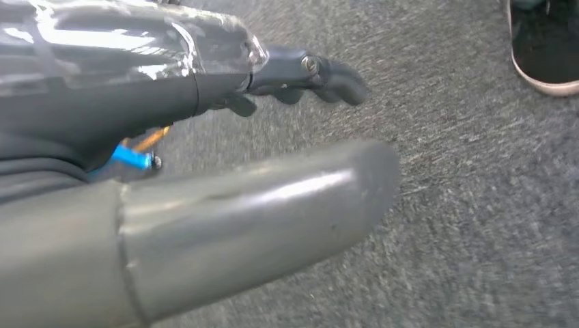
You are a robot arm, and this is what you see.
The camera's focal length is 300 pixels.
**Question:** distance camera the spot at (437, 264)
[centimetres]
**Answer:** 36.4 cm.

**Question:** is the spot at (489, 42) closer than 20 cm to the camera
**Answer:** Nope.

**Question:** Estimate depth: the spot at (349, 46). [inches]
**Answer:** 22.4 in.

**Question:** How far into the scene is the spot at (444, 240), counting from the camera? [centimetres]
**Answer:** 36.9 cm.

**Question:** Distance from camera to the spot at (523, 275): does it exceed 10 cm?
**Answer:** Yep.

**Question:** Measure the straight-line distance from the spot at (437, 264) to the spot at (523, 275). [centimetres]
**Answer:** 8.5 cm.

